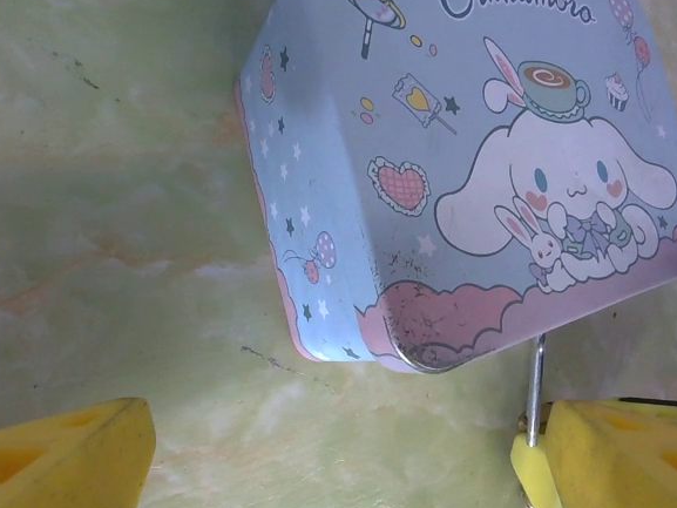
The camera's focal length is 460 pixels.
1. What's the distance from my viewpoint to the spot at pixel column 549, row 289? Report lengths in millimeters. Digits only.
142
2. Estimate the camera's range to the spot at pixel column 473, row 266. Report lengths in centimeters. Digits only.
13.0
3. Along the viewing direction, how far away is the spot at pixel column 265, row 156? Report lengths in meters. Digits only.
0.169
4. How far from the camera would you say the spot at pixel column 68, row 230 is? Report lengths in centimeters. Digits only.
15.3
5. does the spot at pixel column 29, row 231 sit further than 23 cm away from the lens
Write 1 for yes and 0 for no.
0
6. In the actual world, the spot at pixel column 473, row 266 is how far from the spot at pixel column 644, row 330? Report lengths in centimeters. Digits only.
21.8
